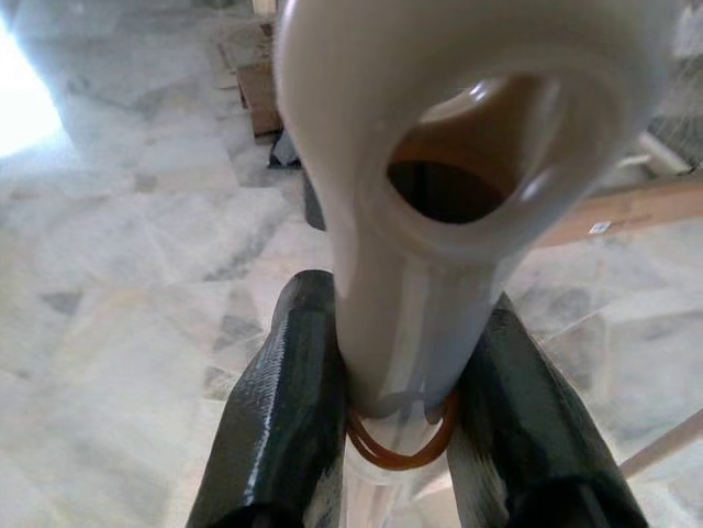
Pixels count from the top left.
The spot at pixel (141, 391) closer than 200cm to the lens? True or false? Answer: true
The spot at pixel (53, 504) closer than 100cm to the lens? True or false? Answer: true
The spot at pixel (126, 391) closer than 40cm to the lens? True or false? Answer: false
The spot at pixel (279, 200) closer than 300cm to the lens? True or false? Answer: true
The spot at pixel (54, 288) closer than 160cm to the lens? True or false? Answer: true
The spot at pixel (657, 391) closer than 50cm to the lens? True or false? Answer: false
